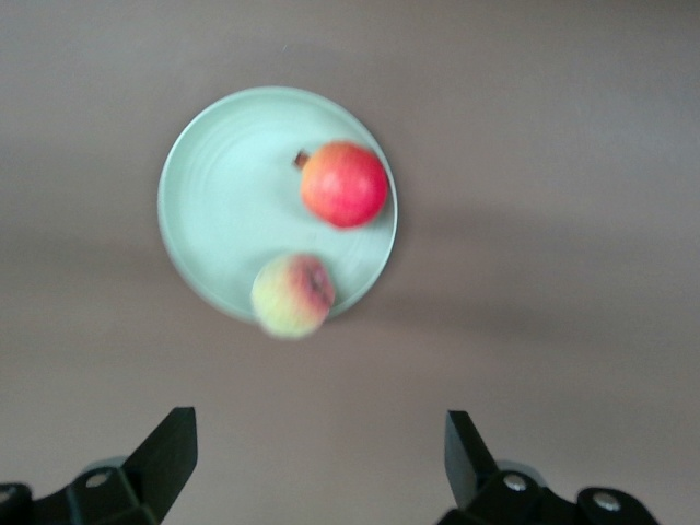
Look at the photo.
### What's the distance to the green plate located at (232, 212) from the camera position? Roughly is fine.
Somewhere near 41 cm.

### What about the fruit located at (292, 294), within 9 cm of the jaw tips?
no

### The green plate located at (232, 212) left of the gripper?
yes

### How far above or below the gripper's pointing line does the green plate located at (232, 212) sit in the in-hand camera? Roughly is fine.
Nudge it 8 cm up.

